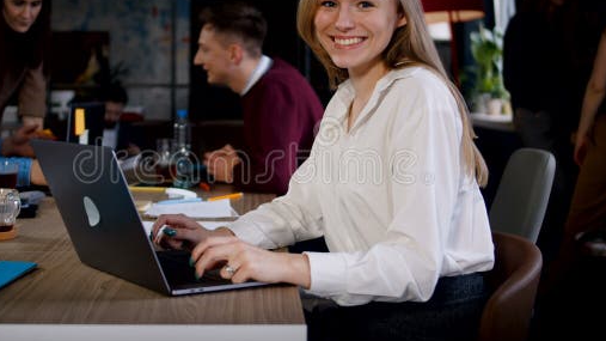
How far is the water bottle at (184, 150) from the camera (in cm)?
281.4
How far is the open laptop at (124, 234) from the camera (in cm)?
131.2
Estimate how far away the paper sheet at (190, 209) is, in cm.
218.6
